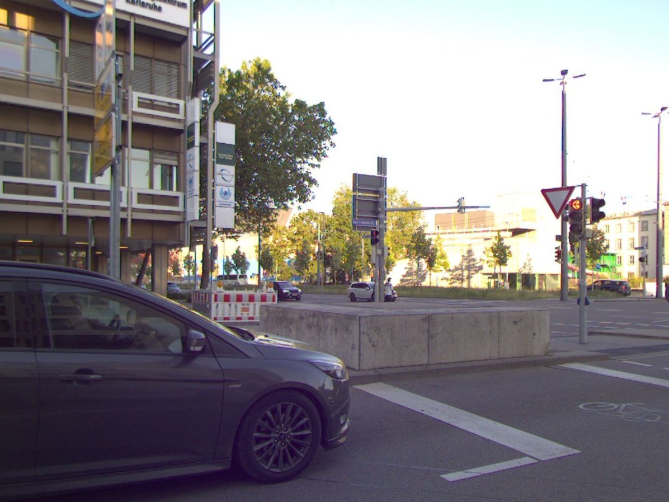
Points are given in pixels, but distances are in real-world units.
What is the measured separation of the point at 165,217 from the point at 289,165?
468 inches

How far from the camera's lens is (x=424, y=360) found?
8.11m

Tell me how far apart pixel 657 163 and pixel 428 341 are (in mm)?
44277

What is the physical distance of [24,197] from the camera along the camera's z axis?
22487mm

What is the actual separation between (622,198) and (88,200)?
36429 millimetres

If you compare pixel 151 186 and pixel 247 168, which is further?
pixel 247 168

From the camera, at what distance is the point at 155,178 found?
93.2 feet

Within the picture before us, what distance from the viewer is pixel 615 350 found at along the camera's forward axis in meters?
10.2

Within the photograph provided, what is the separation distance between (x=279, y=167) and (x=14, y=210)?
15.2 metres

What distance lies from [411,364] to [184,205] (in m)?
19.0

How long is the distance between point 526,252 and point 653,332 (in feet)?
219

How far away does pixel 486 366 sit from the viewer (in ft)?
27.2

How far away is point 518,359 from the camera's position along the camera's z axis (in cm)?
868

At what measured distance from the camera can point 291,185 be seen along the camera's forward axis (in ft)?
117

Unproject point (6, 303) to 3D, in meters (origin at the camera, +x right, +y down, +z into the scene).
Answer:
(-1.88, 0.29, 3.16)

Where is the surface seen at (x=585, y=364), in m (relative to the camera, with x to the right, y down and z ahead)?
(4.06, 1.75, 8.80)

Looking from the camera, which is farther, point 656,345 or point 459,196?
point 459,196

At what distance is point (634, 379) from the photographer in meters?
7.55

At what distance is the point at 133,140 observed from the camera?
24.9 m

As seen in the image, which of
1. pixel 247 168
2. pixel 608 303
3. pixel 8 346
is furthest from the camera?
pixel 247 168

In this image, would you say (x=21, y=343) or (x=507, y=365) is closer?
(x=21, y=343)

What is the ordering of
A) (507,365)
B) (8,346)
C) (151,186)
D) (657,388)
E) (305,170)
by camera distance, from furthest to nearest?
(305,170), (151,186), (507,365), (657,388), (8,346)

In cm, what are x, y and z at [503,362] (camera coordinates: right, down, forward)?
(263, 167, 848)
